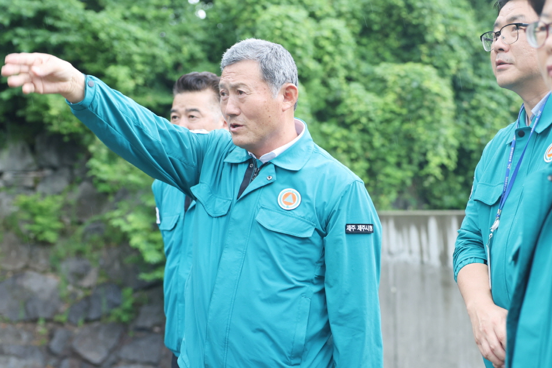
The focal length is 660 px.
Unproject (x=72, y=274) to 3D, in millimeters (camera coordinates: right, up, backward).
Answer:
(-2953, -1323, -9876)

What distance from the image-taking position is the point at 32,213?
33.0ft

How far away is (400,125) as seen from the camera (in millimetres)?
8658

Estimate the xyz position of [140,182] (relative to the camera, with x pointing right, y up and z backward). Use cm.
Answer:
(-164, 2, -823)

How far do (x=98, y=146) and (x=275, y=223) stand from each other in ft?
22.9

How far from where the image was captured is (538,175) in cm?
138

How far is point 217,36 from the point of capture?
939 centimetres

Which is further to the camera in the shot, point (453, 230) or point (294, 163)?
point (453, 230)

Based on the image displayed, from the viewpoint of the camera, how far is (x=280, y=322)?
7.31ft

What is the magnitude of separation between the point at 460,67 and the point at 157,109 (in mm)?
4330

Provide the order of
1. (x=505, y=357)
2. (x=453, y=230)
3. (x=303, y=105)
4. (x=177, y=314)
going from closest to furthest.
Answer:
(x=505, y=357)
(x=177, y=314)
(x=453, y=230)
(x=303, y=105)

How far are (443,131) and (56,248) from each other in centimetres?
585

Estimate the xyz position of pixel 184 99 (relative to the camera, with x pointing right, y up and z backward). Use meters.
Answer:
(-0.49, 0.45, -3.60)

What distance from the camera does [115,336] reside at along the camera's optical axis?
921cm

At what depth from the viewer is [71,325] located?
9502 millimetres

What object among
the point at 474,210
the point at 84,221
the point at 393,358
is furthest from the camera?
the point at 84,221

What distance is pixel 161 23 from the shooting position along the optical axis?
30.4ft

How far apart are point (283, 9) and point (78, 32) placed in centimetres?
267

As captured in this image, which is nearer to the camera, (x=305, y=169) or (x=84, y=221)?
(x=305, y=169)

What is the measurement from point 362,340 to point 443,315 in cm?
331

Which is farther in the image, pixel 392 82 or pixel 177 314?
pixel 392 82

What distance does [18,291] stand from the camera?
384 inches

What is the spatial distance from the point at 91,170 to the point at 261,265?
7.19 metres
